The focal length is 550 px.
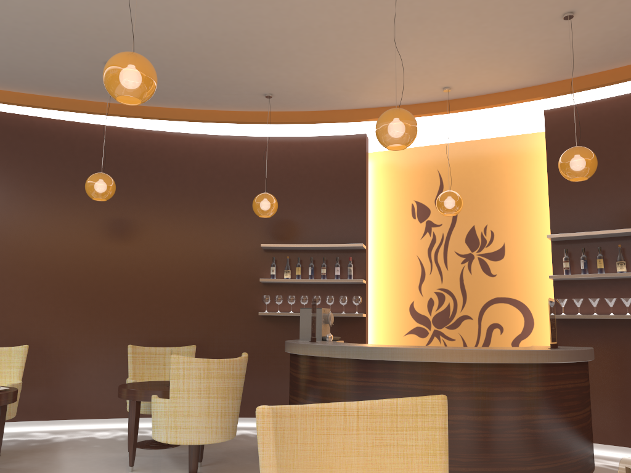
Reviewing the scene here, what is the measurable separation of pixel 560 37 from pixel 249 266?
14.5 ft

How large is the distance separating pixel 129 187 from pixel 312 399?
13.1 feet

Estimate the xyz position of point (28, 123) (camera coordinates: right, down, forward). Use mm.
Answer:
(-3596, -1414, 6835)

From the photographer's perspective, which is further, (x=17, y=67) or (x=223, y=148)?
(x=223, y=148)

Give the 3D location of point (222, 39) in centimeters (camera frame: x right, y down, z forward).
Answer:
(-91, -193, 533)

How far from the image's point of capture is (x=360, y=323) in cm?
691

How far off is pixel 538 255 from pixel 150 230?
4.97 metres

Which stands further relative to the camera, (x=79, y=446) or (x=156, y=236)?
(x=156, y=236)

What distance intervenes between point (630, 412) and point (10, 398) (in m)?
5.77

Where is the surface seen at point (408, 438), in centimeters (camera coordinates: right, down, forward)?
(32, 70, 190)

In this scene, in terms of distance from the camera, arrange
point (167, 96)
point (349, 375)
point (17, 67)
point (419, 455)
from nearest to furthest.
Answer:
point (419, 455), point (349, 375), point (17, 67), point (167, 96)

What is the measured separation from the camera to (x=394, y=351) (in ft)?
13.6

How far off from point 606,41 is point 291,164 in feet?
12.8

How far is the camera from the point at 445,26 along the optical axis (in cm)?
505

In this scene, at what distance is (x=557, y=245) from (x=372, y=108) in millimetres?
2754

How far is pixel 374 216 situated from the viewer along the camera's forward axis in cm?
790

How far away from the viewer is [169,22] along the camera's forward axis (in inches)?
199

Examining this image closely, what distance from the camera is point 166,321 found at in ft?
22.8

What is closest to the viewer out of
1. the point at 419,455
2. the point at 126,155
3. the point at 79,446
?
the point at 419,455

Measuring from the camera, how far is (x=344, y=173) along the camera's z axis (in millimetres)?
7278

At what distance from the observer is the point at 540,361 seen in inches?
162

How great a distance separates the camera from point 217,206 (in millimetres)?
7286

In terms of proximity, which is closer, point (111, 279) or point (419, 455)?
point (419, 455)
